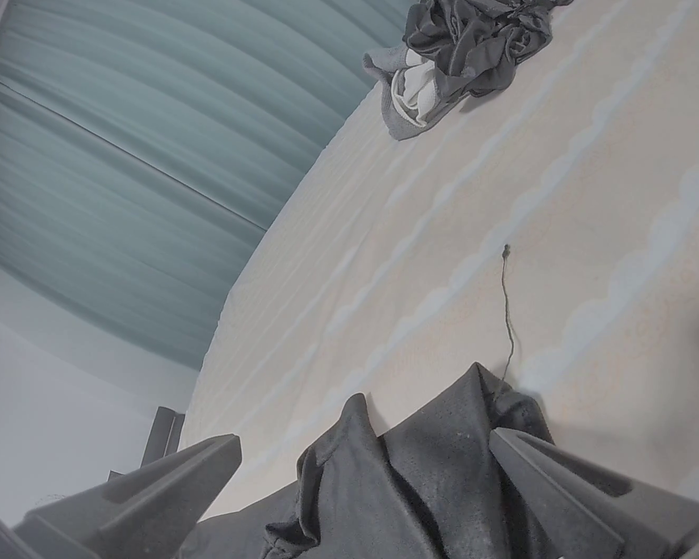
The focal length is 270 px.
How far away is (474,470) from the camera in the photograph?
0.298 ft

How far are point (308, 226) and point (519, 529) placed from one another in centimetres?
58.2

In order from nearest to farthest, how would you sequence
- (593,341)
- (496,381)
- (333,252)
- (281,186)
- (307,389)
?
(593,341) < (496,381) < (307,389) < (333,252) < (281,186)

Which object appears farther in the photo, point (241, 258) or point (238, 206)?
point (241, 258)

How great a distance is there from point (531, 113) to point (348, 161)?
1.531 feet

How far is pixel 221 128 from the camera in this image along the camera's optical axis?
4.286ft

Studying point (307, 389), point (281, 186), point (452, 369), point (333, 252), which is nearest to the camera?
point (452, 369)

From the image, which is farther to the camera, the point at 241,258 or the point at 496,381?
the point at 241,258

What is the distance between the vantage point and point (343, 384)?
8.26 inches

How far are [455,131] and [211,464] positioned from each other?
12.68 inches

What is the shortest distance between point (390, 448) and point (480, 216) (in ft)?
0.52

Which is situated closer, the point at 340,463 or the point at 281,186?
the point at 340,463

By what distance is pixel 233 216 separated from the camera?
1611mm

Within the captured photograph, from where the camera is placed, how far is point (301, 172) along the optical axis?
1.51 meters

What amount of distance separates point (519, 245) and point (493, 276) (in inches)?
0.90

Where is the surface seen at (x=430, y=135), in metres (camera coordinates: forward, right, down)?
(0.303, 0.096, -0.174)

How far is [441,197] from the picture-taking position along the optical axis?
0.22 meters

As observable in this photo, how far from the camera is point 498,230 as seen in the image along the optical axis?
6.10 inches

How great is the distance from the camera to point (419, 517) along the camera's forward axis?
3.80 inches

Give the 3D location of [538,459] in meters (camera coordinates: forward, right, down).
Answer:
(0.057, 0.054, 0.050)

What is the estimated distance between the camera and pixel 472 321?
0.14m

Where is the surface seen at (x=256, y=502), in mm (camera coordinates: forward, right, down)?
(218, -97, 224)

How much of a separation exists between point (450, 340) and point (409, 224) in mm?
128
